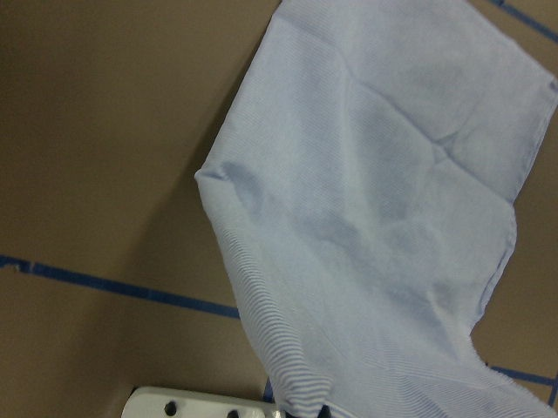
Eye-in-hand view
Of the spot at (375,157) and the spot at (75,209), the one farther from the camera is the spot at (375,157).
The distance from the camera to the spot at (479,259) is 45.5cm.
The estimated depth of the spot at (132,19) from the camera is 34.6cm.
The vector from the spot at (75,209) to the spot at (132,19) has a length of 16.9cm.
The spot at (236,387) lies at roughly 38.5cm from the camera.
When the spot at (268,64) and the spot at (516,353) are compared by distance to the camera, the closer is the spot at (268,64).
